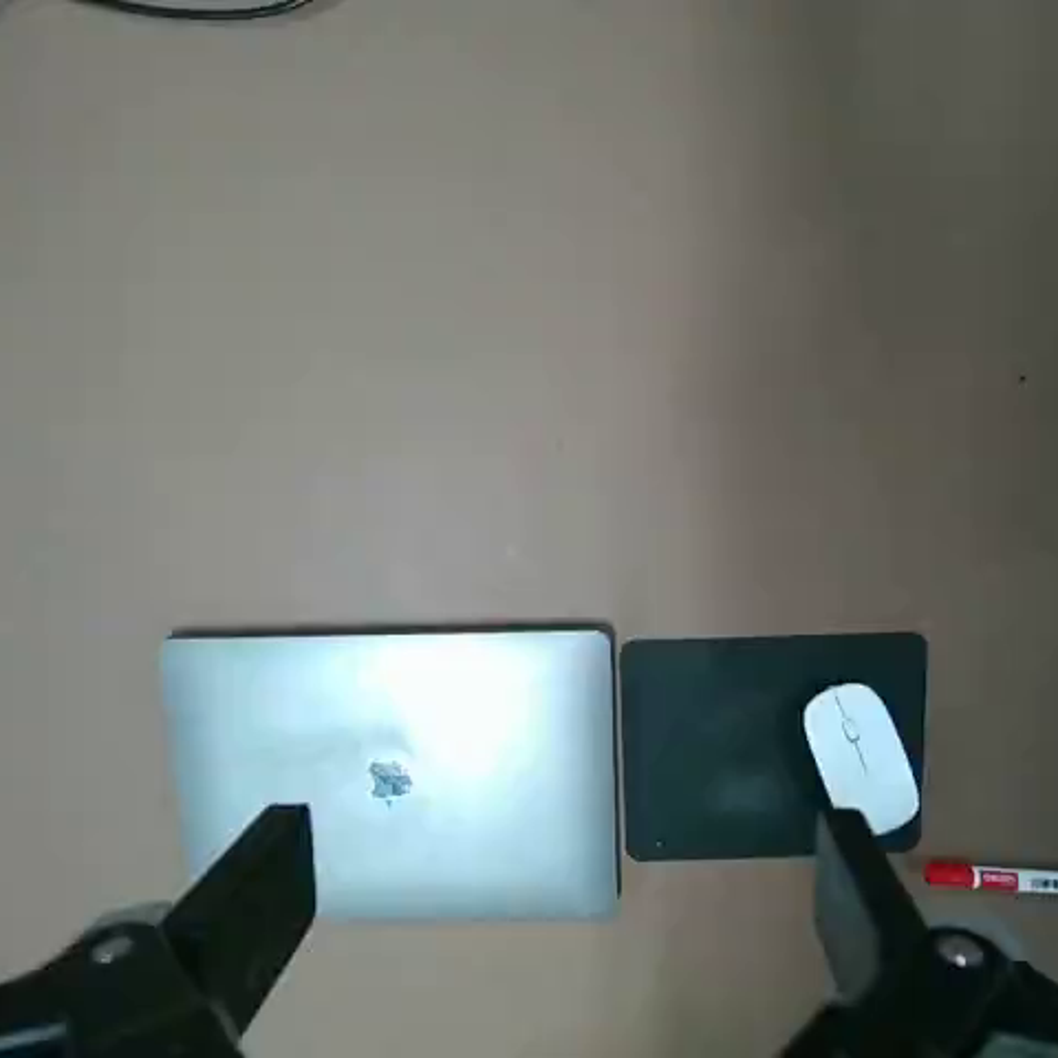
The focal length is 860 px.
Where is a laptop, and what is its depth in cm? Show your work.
Position in the image: (448, 759)
Edges: (176, 779), (612, 772)
Size in pixels = sqrt((612 - 176)^2 + (779 - 772)^2) = 436 px
True size: about 30.4 cm
Distance = focal length * true size / size in pixels = 860 * 30.4 / 436 = 60.0 cm
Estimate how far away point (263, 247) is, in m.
0.536
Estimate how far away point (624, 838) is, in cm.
60.4
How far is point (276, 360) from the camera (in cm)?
54.8
